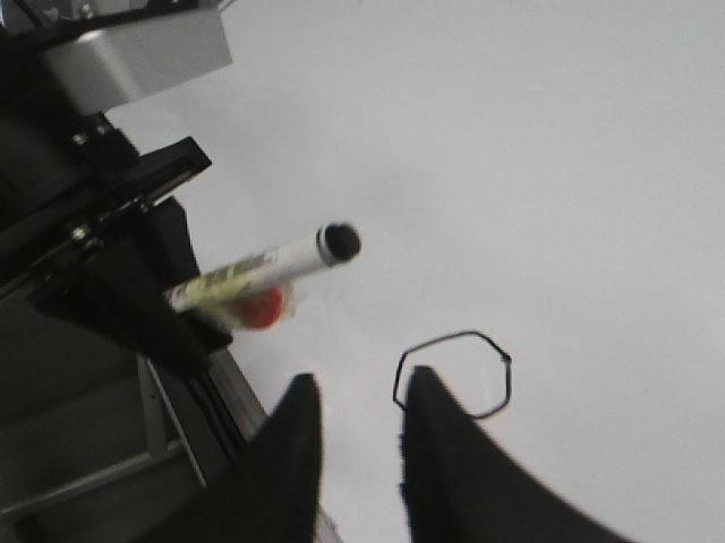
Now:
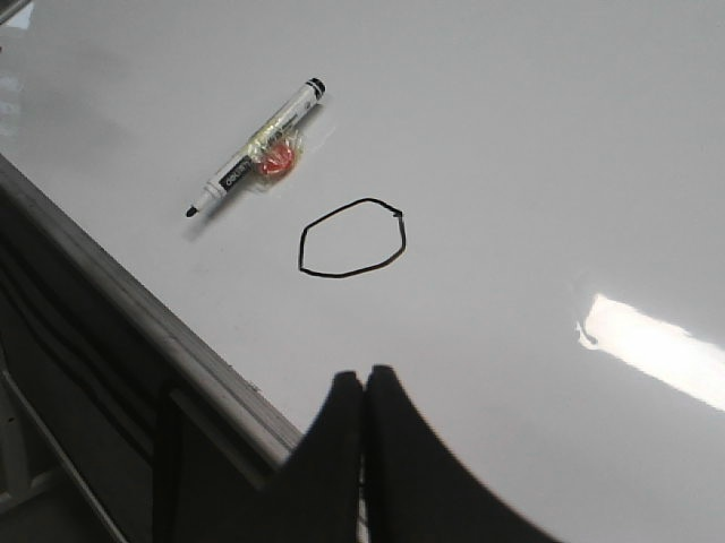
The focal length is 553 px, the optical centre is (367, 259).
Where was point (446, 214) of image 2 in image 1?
[562, 372]
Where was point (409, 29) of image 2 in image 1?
[549, 124]
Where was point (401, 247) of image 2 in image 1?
[505, 400]
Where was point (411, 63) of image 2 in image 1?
[546, 169]
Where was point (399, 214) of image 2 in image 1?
[506, 359]
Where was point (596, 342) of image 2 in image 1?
out of view
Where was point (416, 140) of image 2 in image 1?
[538, 269]
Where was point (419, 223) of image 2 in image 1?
[529, 375]
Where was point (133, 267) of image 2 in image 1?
[240, 358]
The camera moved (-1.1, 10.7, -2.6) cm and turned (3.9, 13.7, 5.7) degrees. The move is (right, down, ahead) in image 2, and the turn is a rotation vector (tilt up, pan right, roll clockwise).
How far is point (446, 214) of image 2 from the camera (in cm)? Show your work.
Same point in image 1: (562, 372)
Lens distortion: small
Without the rotation = (562, 372) rotated by (-3.9, -13.7, -5.7) degrees = (436, 392)
Shift in y = 392 - 214 = 178 px
Pixels from centre = 392 - 259 = 133 px
Depth = (focal length * move down - pixels from centre * move ahead) / shift = (553 * 10.7 - 133 * (-2.6)) / 178 = (5917.1 - (-345.8)) / 178 = 6262.9 / 178 = 35.2 cm
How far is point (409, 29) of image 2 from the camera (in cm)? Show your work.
Same point in image 1: (549, 124)
Lens distortion: small
Without the rotation = (549, 124) rotated by (-3.9, -13.7, -5.7) degrees = (398, 158)
Shift in y = 158 - 29 = 129 px
Pixels from centre = 158 - 259 = -101 px
Depth = (focal length * move down - pixels from centre * move ahead) / shift = (553 * 10.7 - (-101) * (-2.6)) / 129 = (5917.1 - 262.6) / 129 = 5654.5 / 129 = 43.8 cm
